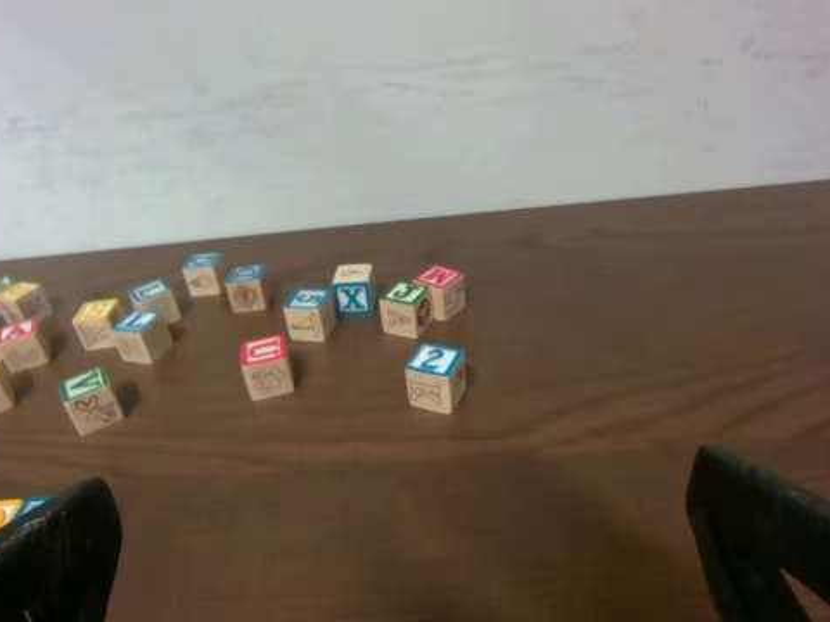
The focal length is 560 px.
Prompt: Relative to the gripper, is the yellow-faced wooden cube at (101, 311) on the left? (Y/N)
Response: Y

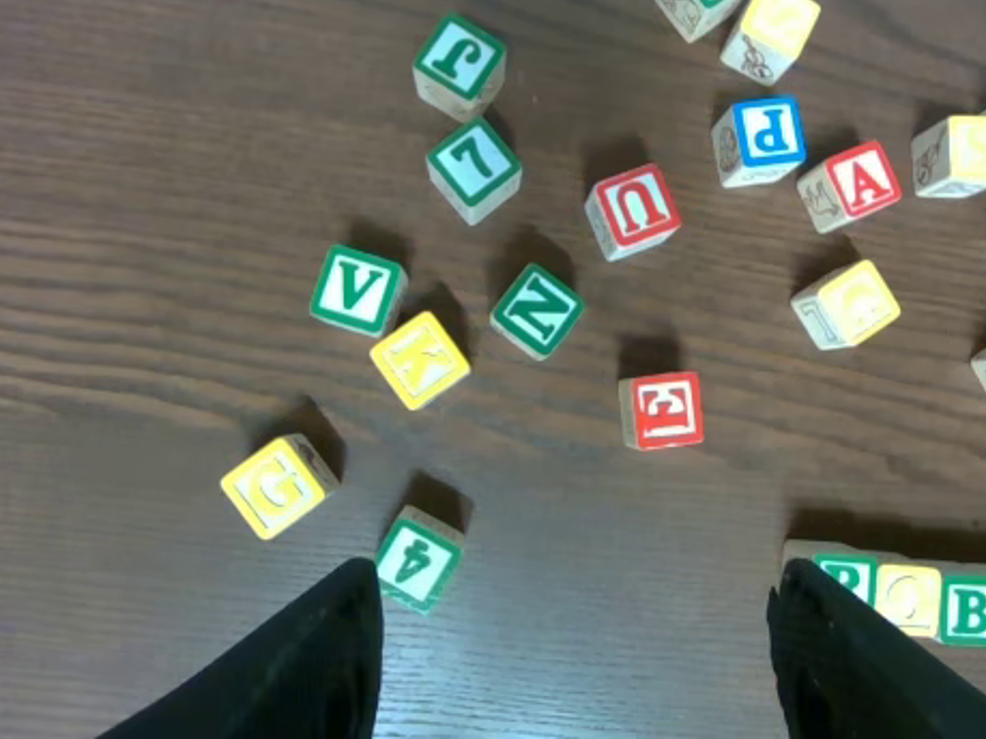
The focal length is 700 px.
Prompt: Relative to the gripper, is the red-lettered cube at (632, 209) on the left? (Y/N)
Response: N

